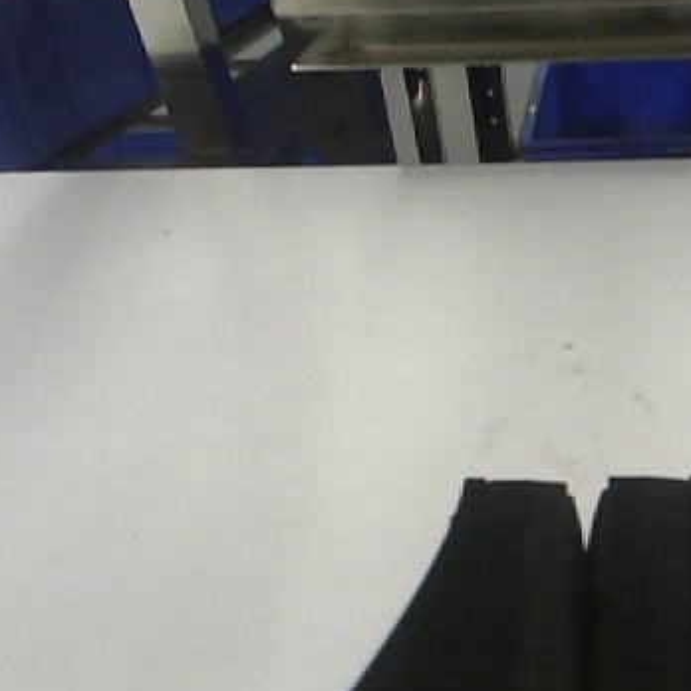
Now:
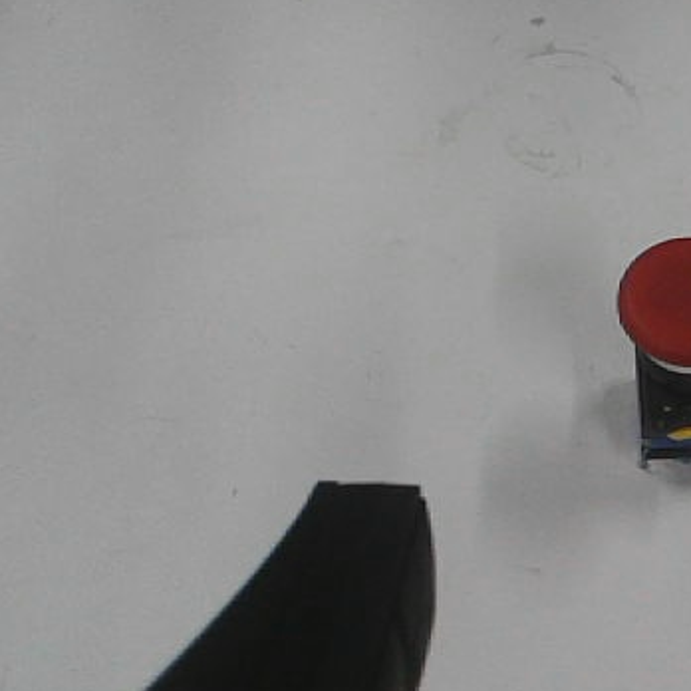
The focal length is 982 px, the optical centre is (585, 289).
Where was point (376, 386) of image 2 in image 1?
hidden
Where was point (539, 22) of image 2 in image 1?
[569, 347]
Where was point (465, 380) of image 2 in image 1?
hidden
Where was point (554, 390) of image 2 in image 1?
hidden
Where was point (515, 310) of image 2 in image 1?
hidden
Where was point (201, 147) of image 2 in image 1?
[273, 455]
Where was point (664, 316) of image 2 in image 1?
hidden
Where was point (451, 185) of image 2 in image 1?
hidden
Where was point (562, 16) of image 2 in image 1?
[589, 342]
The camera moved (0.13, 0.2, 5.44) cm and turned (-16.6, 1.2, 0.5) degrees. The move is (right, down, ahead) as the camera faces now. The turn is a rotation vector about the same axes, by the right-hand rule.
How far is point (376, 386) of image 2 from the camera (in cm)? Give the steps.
In image 1: hidden, so can't triangulate
Depth by eye ≈ 32.5 cm
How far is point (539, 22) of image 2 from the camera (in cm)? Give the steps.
In image 1: (569, 347)
Lens distortion: small
Corrected for the turn = (569, 347) rotated by (16.6, -1.2, -0.5) degrees = (547, 58)
Disparity in y = 58 − 22 = 36 px
Pixels from centre = 58 − 289 = -231 px
Depth = (focal length × move down − pixels from centre × move ahead) ÷ disparity = (982 × 0.2 − (-231) × 5.44) ÷ 36 = (196.4 − (-1256.64)) ÷ 36 = 1453.04 ÷ 36 = 40.4 cm
